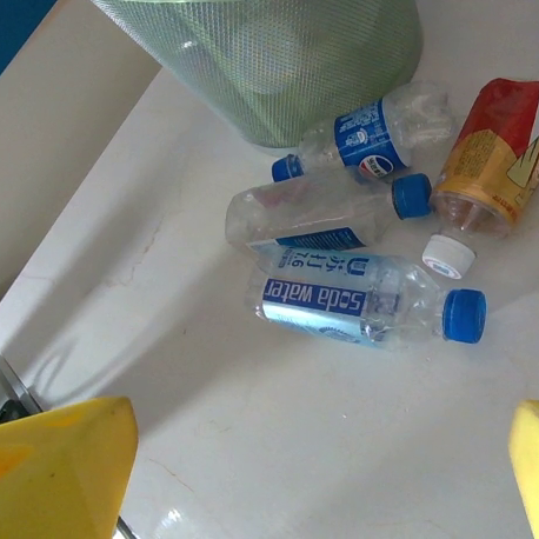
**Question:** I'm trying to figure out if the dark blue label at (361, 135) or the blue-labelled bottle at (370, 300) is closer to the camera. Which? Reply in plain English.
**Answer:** The blue-labelled bottle is closest.

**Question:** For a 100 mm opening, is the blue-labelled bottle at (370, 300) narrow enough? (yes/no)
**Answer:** Yes

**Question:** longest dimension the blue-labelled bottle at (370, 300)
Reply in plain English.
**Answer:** Around 158 mm, longest side.

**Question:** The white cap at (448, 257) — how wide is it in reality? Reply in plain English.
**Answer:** Somewhere near 29 mm.

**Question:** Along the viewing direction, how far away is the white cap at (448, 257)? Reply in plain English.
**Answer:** 291 mm, roughly.

